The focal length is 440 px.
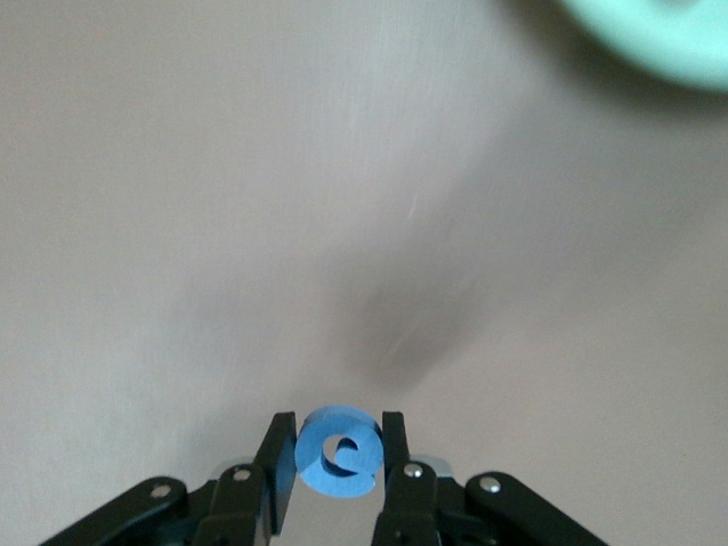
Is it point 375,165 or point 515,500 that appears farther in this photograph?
point 375,165

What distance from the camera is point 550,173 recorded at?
193 mm

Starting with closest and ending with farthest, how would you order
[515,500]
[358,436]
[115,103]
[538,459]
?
[515,500] < [358,436] < [115,103] < [538,459]

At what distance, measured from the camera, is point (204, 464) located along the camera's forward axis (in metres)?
0.21

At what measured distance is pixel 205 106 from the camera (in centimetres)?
18.7

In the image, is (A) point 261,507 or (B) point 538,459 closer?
(A) point 261,507

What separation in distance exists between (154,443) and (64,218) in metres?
0.11

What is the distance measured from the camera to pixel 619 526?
0.22 metres

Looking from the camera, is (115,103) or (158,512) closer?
(158,512)

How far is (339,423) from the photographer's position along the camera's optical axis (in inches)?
5.75

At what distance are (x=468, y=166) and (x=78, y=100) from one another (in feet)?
0.55

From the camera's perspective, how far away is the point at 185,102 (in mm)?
186

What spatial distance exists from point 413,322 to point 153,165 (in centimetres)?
13.3

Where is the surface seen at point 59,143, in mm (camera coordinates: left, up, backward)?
(130, 55, -188)

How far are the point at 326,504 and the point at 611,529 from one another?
0.473 ft

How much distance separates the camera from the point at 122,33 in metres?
0.18

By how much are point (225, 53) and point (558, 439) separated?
0.761 ft

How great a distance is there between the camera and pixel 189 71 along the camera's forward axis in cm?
18.5

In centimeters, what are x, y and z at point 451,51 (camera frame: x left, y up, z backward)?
(-3.7, 9.3, -18.5)

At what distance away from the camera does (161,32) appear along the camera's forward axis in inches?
7.18

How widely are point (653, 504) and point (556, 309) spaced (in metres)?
0.12

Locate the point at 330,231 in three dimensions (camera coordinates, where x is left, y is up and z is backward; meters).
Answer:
(0.015, 0.018, -0.195)

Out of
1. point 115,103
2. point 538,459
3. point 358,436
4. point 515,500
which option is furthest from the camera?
point 538,459
